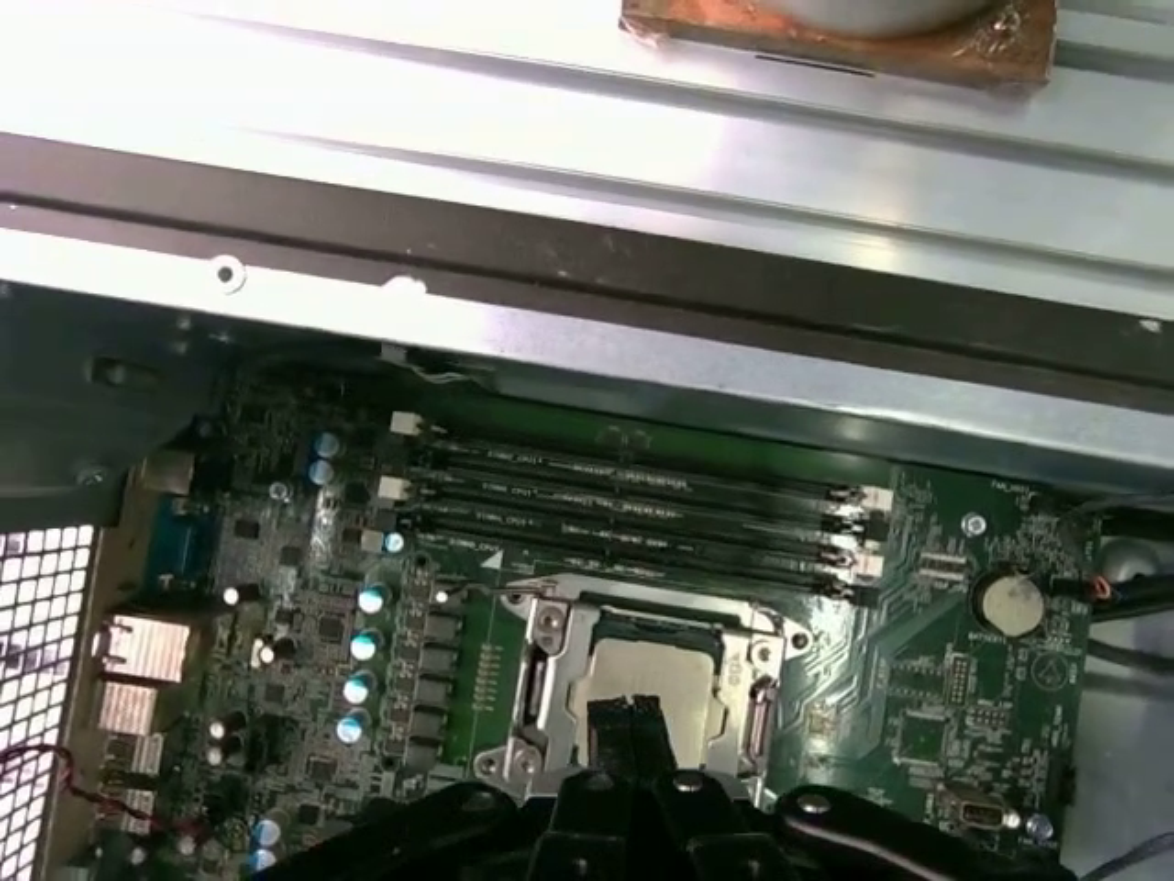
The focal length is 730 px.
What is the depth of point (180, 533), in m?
0.231
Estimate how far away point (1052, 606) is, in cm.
24.0
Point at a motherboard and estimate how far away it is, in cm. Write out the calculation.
Position in the image: (406, 573)
Edges: (112, 624), (1088, 624)
Span in pixels = 1088 - 112 = 976 px
Physical span ~ 30.5 cm
Depth = focal length * physical span / span in pixels = 730 * 30.5 / 976 = 22.8 cm
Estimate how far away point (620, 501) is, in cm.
23.8
